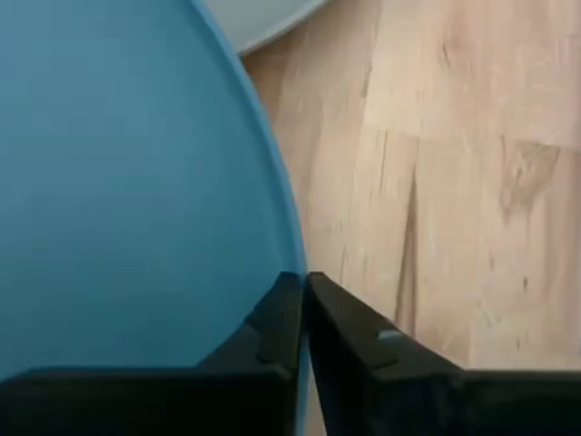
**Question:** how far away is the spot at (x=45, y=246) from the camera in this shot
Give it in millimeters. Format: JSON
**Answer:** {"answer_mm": 109}

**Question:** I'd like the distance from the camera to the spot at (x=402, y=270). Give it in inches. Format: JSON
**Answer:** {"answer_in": 5.0}

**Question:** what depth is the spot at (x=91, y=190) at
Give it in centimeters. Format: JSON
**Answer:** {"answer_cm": 11.0}

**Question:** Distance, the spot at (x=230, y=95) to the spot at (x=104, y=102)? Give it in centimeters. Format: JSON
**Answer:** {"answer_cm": 3.8}

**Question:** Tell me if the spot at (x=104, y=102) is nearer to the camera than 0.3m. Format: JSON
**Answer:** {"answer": true}

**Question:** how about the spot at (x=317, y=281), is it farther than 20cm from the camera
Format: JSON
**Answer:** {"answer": false}

